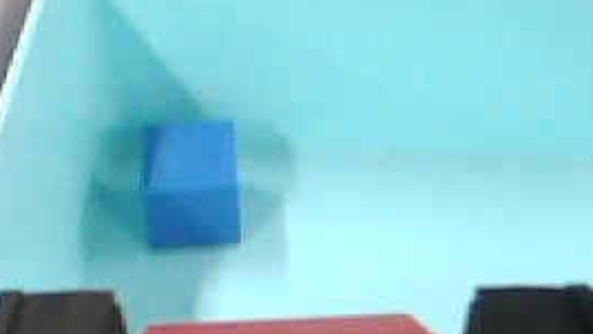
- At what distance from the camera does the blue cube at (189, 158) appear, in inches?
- 15.7in.
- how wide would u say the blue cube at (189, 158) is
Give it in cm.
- 3.4cm.
